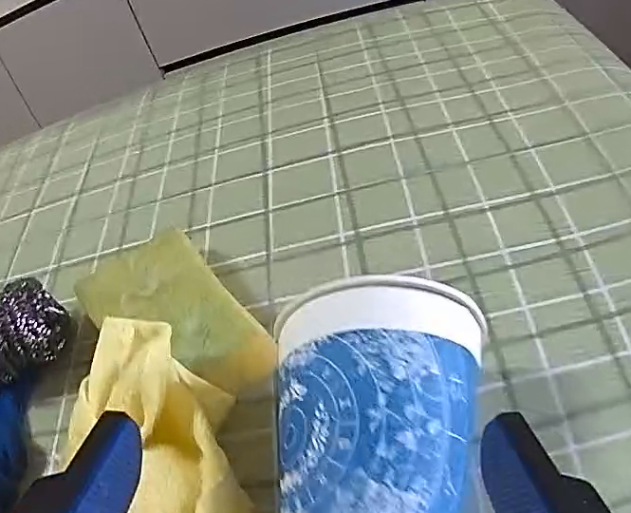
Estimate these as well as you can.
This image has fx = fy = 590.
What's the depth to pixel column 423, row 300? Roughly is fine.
17 centimetres
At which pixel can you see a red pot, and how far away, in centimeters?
not in this picture
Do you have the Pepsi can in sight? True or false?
false
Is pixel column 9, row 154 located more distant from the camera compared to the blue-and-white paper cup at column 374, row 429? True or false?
true
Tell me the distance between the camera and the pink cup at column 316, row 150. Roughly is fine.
not visible
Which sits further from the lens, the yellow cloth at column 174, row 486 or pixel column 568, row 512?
the yellow cloth at column 174, row 486
